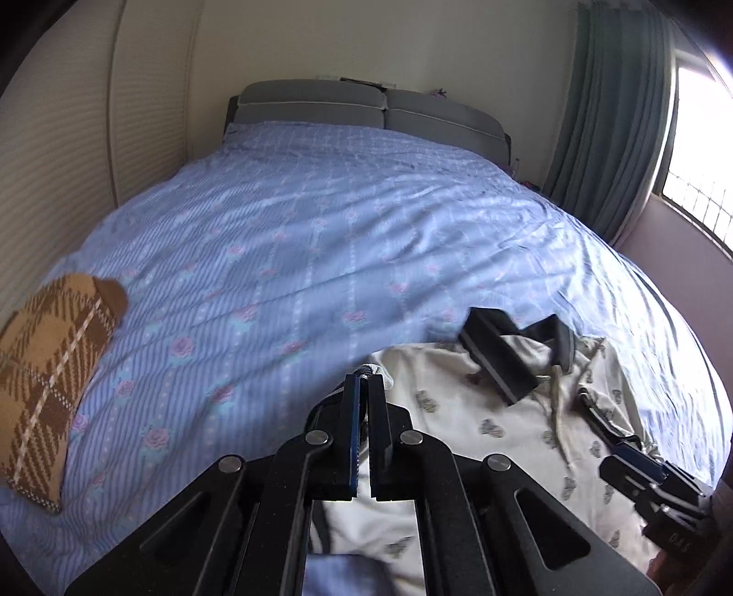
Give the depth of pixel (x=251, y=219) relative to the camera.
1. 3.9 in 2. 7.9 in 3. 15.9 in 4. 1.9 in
3.

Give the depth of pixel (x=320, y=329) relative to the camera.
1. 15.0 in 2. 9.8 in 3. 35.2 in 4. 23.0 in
2.

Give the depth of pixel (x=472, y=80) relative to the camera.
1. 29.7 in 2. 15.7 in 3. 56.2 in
3.

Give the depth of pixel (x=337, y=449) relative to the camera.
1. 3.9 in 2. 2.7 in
2.

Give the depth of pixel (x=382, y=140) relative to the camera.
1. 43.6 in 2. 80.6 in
1.

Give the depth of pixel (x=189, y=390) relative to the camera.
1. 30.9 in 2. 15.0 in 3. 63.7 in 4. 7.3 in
4.

